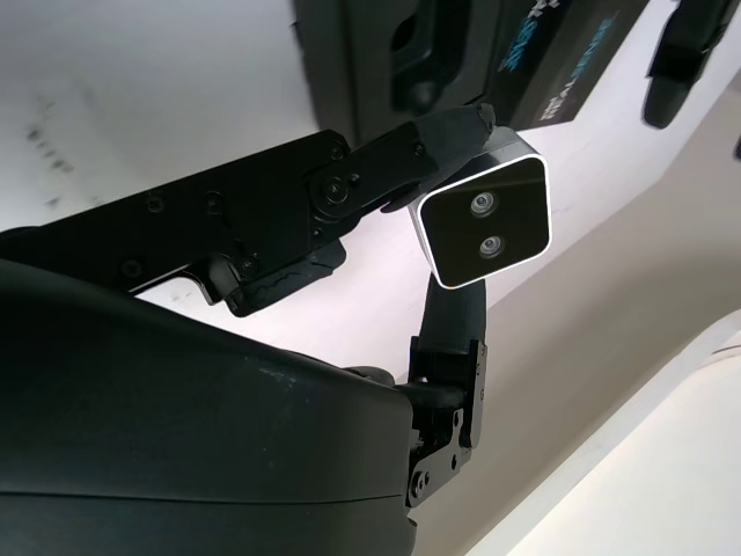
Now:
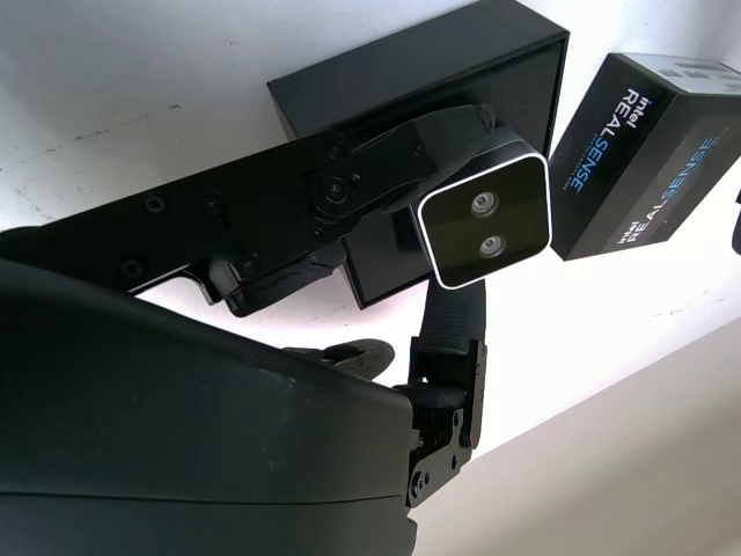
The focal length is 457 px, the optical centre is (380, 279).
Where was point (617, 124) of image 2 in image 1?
[542, 6]
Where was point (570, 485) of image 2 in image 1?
[496, 373]
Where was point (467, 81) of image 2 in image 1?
out of view
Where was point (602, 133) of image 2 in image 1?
[529, 16]
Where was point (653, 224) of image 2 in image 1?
[566, 101]
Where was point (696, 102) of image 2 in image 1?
out of view
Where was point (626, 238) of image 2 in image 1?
[546, 114]
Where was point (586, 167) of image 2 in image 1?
[517, 48]
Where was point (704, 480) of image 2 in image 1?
[597, 349]
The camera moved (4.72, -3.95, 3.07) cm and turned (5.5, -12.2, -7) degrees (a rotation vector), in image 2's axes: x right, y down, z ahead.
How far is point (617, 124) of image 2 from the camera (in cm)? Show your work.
Match in image 1: (542, 6)
Lens distortion: small
Corrected for the turn = (542, 6) rotated by (-5.5, 12.2, 7) degrees = (683, 65)
Shift in x = 683 − 617 = 66 px
Pixels from centre = 683 − 380 = 303 px
Depth = (focal length × move right − pixels from centre × move ahead) / shift = (457 × 4.72 − 303 × 3.07) / 66 = (2157.04 − 930.21) / 66 = 1226.83 / 66 = 18.6 cm
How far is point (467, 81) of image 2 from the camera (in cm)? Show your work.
Match in image 1: out of view, so can't triangulate
Estimated depth ≈ 12.5 cm
